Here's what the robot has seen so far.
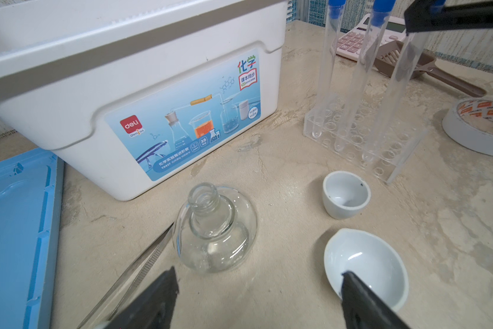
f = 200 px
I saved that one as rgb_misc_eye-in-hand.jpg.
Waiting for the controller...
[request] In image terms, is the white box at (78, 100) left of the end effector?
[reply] Yes
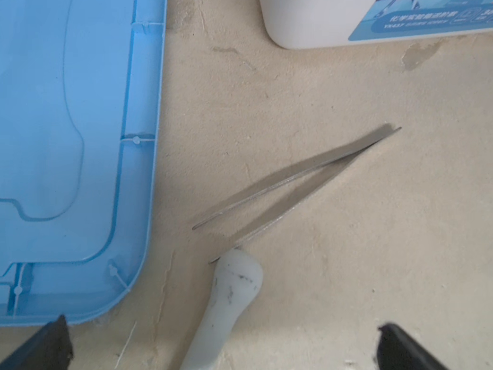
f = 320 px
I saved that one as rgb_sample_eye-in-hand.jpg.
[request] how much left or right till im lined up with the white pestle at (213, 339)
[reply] Left 0.3 cm
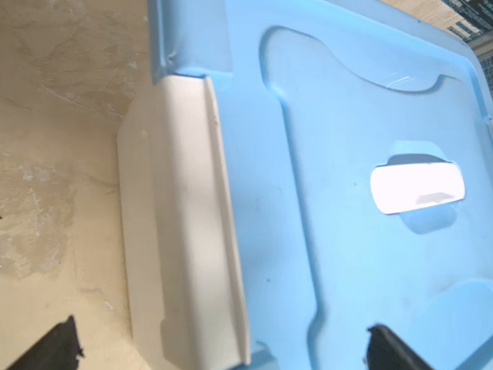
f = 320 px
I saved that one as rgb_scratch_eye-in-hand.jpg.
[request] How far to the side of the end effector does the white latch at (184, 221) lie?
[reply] Left 1.1 cm
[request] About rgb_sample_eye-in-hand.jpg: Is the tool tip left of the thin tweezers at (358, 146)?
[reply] Yes
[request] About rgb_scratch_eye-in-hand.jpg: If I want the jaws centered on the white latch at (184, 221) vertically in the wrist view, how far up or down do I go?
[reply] Up 2.5 cm
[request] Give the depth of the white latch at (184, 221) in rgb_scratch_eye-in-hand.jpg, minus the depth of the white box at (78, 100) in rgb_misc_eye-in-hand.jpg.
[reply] -5.5 cm
